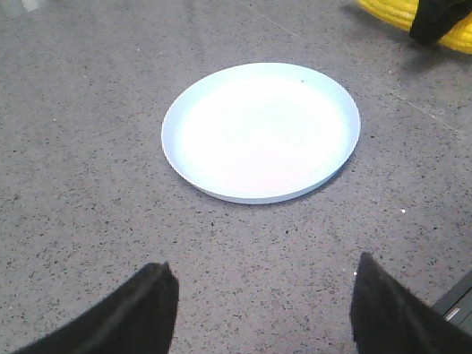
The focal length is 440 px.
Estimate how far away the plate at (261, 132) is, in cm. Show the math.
Real span ≈ 18.0 cm
Edge pixels: (161, 133), (358, 133)
Span in pixels = 358 - 161 = 197 px
Distance = focal length · real span / span in pixels = 440 · 18.0 / 197 = 40.2 cm
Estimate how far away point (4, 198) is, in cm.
39.6
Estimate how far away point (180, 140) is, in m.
0.414
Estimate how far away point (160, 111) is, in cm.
45.5
